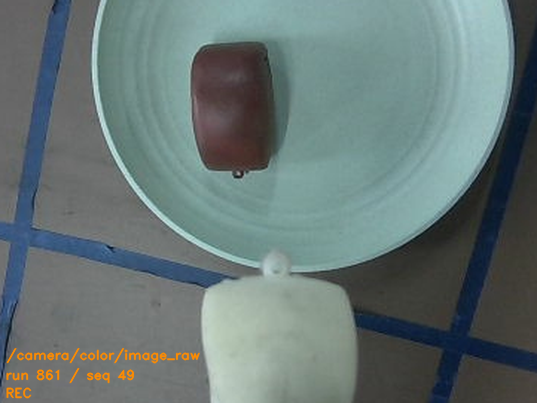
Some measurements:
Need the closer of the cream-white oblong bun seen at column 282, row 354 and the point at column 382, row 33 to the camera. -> cream-white oblong bun seen at column 282, row 354
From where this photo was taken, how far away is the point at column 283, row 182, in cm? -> 35.6
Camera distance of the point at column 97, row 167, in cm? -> 36.5
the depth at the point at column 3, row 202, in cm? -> 37.1
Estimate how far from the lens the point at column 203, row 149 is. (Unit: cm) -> 32.4
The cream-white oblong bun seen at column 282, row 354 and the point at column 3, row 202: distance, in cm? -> 26.3
